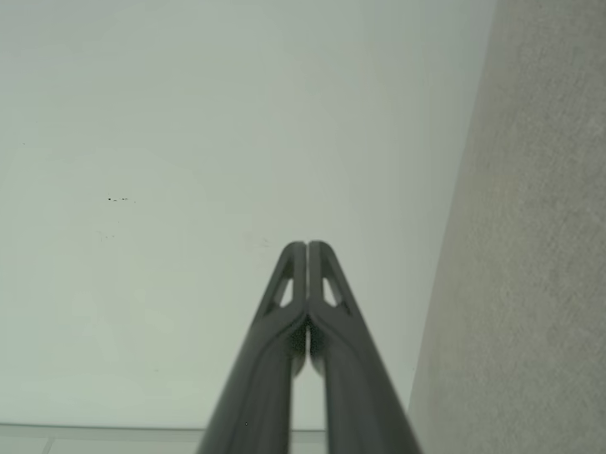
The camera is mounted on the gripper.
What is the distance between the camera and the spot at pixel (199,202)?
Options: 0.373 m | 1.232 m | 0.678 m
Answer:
0.678 m
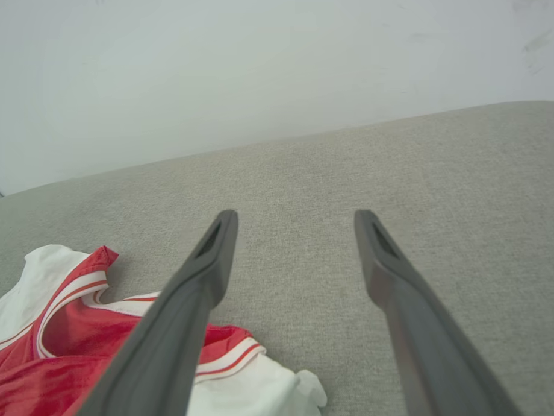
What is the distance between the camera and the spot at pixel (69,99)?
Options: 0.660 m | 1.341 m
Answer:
0.660 m
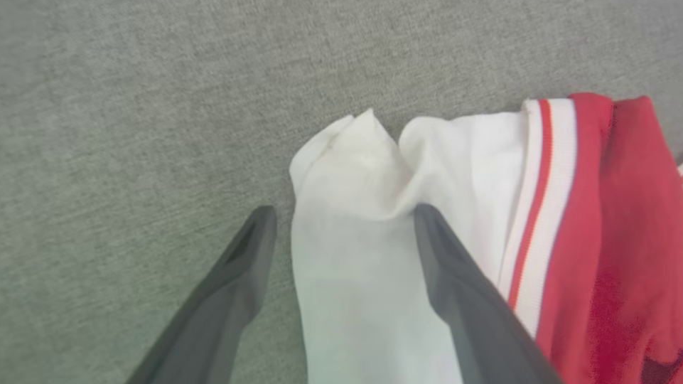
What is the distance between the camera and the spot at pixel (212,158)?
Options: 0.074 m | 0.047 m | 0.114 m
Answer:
0.114 m
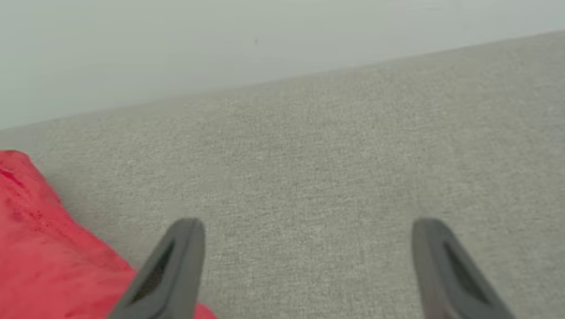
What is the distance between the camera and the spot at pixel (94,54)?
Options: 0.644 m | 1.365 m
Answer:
0.644 m
